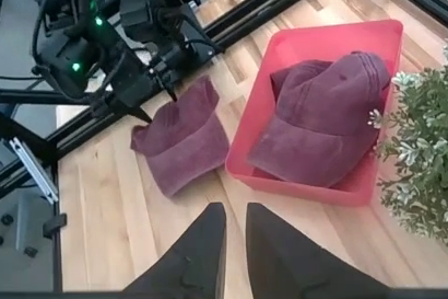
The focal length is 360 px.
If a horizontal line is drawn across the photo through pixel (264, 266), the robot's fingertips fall above it.
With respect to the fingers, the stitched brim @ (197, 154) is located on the left.
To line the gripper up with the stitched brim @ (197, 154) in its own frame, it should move 1.8 cm to the left and 13.4 cm down.
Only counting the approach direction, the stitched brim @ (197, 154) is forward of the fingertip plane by 42.5 cm.
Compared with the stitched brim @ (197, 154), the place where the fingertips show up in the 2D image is lower.
